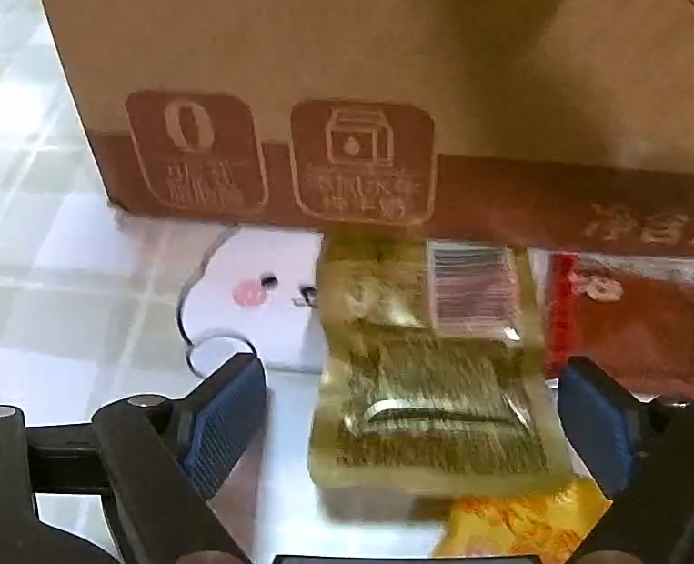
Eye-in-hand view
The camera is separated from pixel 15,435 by 3 inches.
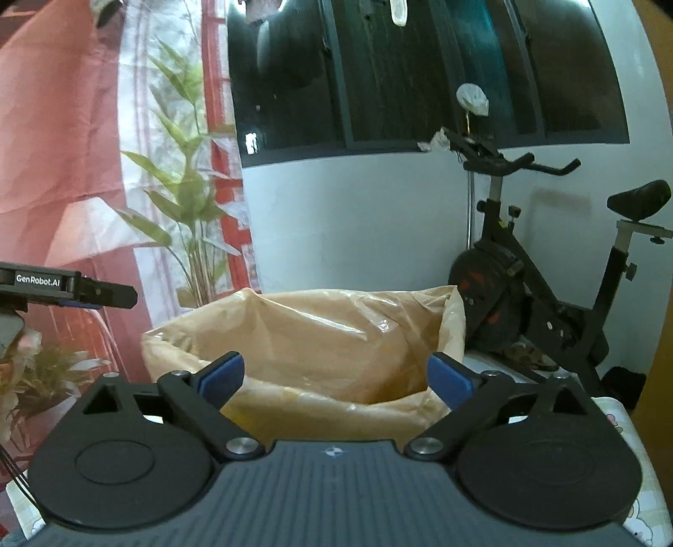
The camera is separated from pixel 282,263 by 49 inches.
